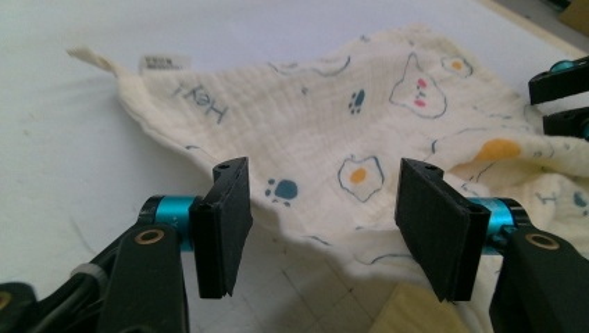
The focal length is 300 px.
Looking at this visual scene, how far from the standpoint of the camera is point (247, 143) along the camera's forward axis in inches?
6.47

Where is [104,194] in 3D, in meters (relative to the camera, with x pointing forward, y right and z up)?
(0.139, -0.088, -0.013)

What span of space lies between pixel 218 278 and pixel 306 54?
20.3 centimetres

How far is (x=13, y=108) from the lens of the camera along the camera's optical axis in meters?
0.157

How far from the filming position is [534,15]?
7.365ft

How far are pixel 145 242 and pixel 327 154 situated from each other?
12.1 centimetres

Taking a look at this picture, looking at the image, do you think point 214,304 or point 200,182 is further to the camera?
point 200,182

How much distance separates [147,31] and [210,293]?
213 millimetres

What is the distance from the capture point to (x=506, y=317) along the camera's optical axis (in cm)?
6.5

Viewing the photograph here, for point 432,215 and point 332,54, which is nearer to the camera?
point 432,215

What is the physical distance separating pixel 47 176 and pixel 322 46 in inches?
8.05

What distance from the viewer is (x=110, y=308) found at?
0.049 meters

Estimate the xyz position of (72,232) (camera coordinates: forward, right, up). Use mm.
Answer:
(127, -94, -28)

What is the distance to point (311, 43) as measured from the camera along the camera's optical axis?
0.248 metres

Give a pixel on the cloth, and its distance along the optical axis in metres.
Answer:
(334,118), 0.188 metres

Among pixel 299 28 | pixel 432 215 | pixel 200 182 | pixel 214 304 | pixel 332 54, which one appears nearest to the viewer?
pixel 432 215

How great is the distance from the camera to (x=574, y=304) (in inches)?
1.97

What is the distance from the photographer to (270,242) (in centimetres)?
13.0
